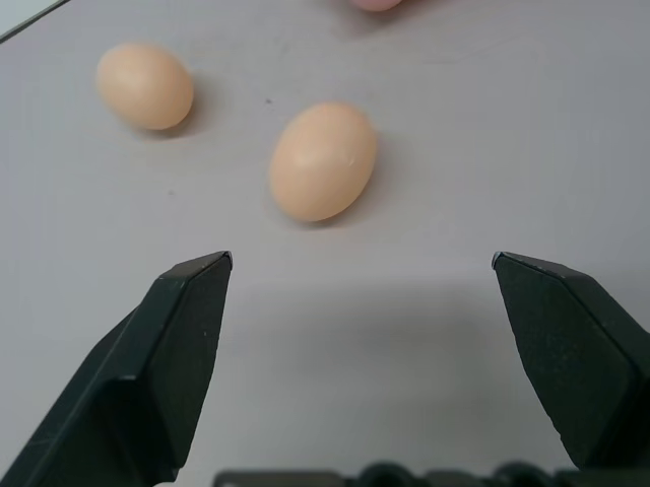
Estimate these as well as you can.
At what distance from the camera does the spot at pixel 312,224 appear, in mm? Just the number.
160
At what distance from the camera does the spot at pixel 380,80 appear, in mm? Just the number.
184
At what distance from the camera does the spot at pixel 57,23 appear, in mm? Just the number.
249
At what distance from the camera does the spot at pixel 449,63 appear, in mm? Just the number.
180
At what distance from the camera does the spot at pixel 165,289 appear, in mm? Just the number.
72
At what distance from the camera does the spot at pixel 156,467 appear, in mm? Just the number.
66
